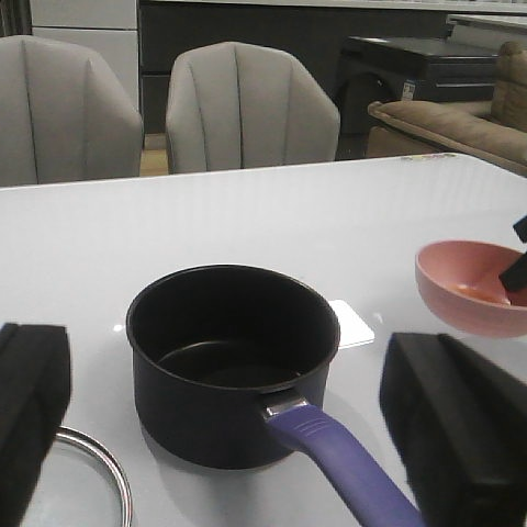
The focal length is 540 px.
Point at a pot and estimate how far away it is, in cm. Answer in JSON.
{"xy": [234, 343], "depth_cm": 52.2}
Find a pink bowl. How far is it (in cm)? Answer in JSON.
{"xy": [468, 307], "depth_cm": 46.2}
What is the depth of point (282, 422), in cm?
34.5
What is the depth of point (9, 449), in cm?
7.7
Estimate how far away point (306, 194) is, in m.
0.911
